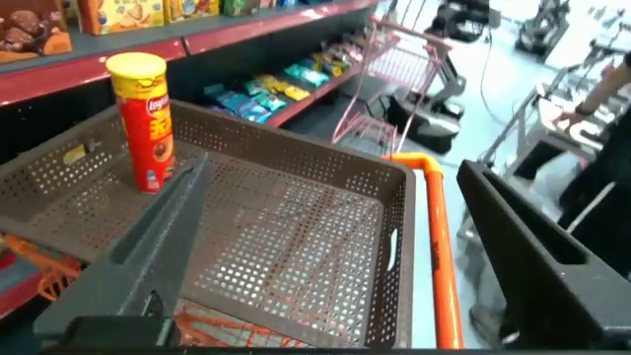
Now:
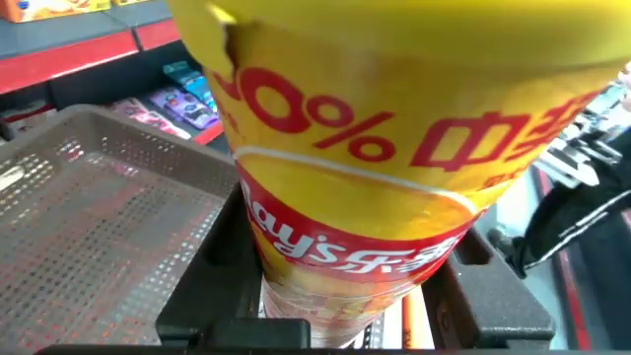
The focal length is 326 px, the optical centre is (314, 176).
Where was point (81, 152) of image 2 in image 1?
hidden
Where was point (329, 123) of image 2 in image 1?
out of view
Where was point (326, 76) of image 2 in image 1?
out of view
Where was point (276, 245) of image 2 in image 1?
out of view
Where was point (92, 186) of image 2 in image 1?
hidden
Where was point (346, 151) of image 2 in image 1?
out of view
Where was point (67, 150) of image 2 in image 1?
hidden
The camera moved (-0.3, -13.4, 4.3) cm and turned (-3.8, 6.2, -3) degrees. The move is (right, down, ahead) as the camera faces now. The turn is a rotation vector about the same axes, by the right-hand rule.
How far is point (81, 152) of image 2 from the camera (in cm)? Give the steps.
Match in image 1: hidden, so can't triangulate
Depth ≈ 52.7 cm
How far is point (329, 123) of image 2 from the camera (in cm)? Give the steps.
Match in image 1: out of view, so can't triangulate
Depth ≈ 4.6 cm
